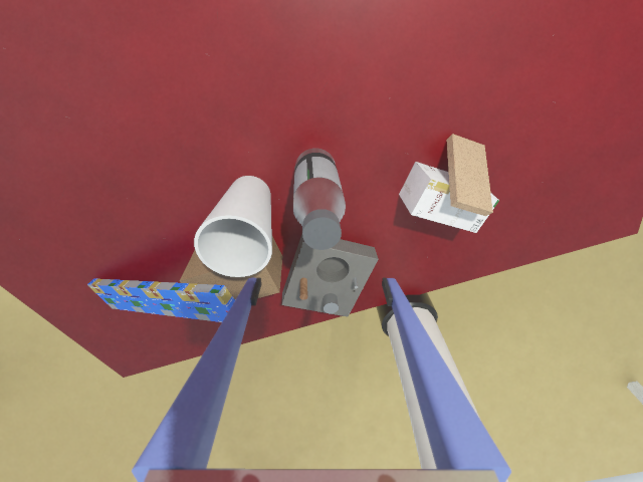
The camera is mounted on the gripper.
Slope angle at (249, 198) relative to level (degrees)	85°
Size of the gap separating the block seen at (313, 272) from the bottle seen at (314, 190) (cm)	6.2 cm
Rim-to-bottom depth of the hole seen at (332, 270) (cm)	2.0 cm
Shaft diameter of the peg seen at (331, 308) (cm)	2.1 cm
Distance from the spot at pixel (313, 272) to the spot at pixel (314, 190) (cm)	17.1 cm
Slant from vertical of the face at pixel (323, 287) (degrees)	90°
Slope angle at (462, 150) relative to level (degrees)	57°
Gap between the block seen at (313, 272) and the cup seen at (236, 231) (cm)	5.4 cm
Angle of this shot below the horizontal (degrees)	55°
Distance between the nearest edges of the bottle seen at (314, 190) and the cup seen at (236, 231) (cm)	2.8 cm
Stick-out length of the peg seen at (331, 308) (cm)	1.8 cm
